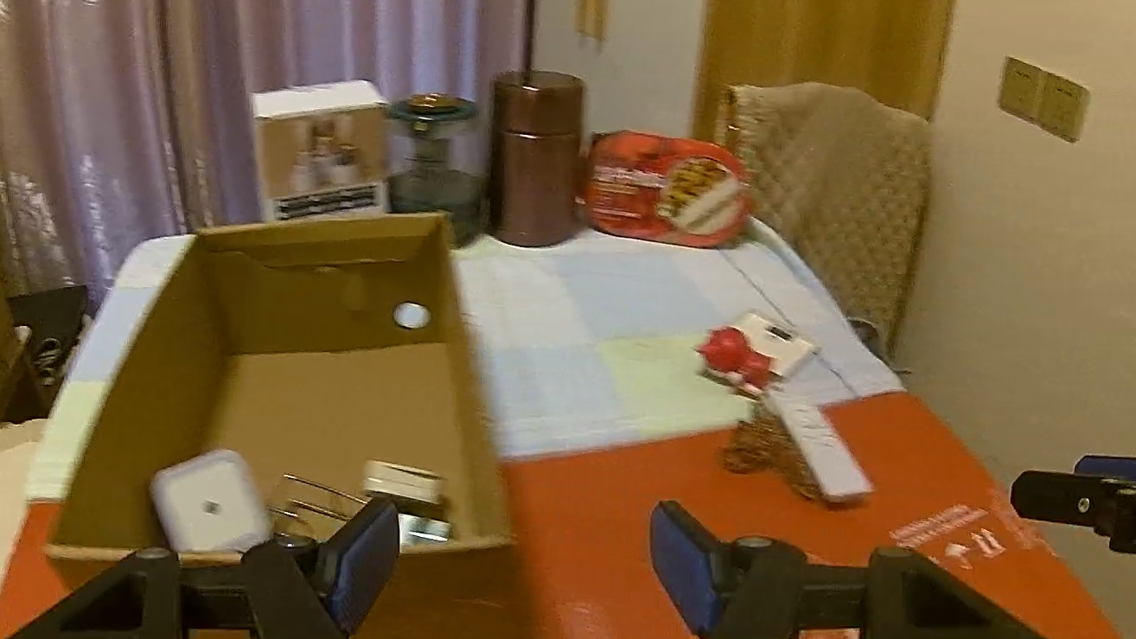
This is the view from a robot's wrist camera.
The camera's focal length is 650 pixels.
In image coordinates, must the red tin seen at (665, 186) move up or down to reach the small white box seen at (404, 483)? down
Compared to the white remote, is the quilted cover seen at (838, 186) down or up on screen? up
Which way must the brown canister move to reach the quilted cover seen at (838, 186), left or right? right
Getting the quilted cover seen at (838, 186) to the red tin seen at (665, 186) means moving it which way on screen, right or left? left
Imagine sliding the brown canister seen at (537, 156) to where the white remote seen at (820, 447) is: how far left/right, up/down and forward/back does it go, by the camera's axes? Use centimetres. right: 22.1 cm; down: 29.8 cm; back: 23.7 cm
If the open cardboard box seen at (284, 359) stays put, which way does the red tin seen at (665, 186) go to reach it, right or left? left
